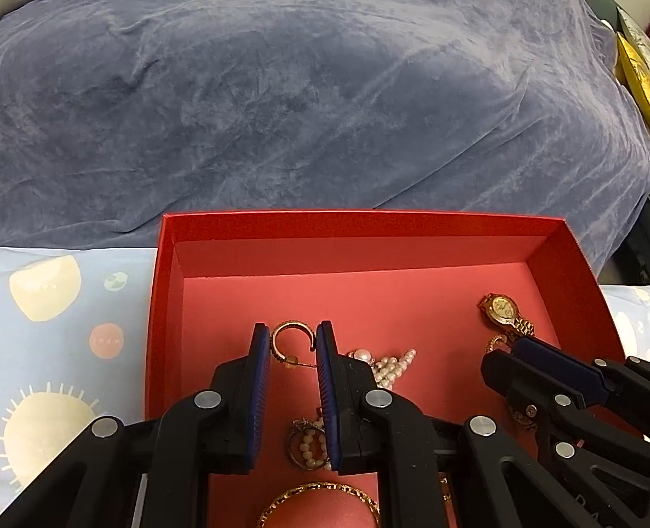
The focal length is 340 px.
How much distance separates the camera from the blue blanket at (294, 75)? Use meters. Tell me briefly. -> It's 0.463 m away.
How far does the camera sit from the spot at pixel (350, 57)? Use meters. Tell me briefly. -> The camera is 0.457 m from the spot at pixel (350, 57).
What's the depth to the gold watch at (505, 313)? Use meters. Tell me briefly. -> 0.183 m from the camera.
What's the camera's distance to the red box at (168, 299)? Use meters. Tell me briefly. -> Roughly 0.128 m.
